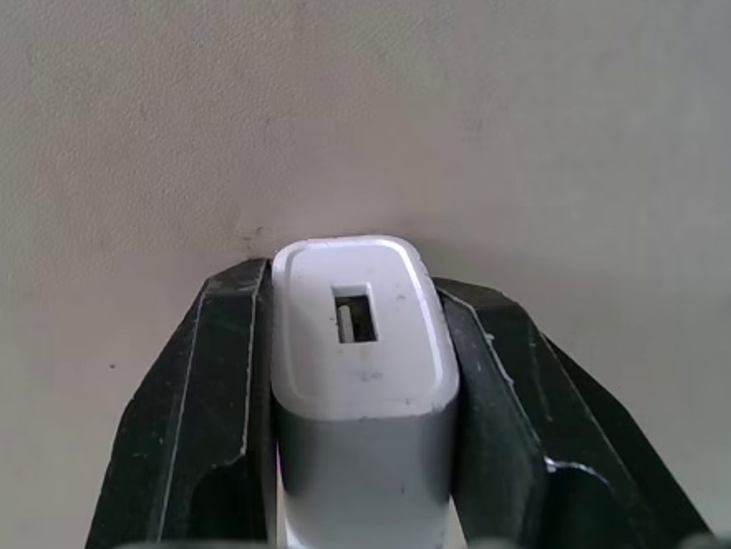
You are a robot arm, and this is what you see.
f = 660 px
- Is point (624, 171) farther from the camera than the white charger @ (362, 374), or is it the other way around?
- point (624, 171)
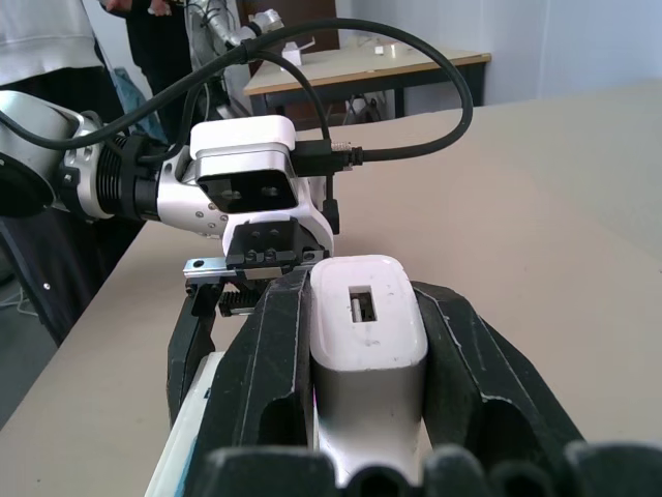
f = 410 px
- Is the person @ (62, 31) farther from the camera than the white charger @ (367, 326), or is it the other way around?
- the person
